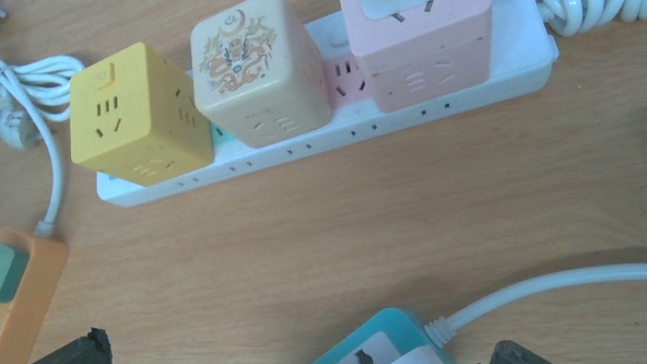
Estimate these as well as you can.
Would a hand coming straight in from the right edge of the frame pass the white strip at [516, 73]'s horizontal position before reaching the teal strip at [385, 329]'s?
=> Yes.
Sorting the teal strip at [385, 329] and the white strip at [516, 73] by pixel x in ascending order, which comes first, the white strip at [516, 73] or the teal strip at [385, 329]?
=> The teal strip.
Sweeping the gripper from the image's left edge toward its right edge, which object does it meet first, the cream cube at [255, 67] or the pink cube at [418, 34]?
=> The cream cube.
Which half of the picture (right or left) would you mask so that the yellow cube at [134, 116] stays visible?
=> Right.
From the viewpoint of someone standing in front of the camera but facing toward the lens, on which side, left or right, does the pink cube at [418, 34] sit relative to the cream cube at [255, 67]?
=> Left.
